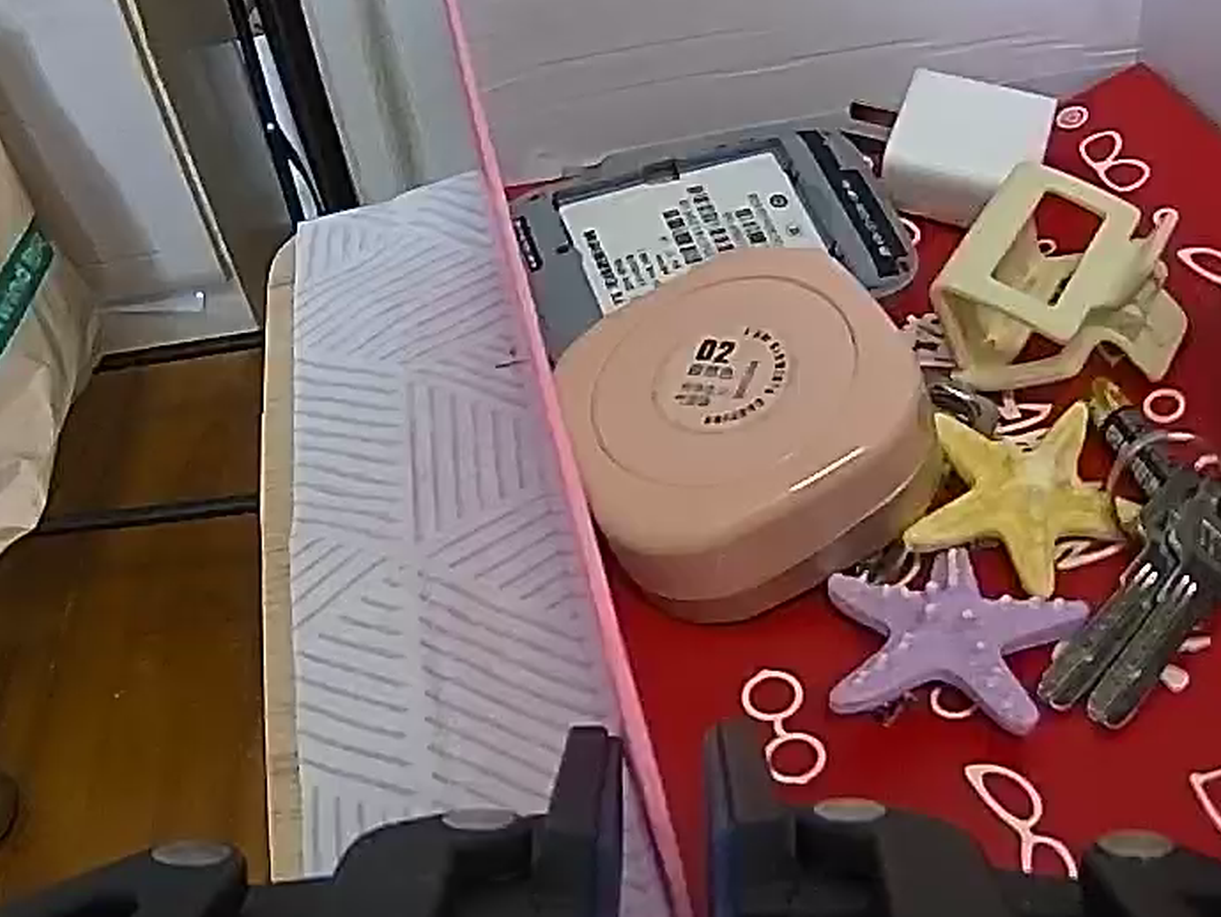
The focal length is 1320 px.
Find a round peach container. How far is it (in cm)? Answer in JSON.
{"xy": [745, 436], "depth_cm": 26.4}
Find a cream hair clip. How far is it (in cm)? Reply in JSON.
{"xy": [1057, 287], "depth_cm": 29.5}
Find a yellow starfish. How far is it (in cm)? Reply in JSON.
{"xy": [1011, 478], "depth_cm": 27.4}
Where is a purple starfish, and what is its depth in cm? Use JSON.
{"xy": [942, 641], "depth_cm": 24.8}
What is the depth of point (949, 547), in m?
0.269
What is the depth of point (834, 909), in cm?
10.1
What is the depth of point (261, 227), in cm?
136.6
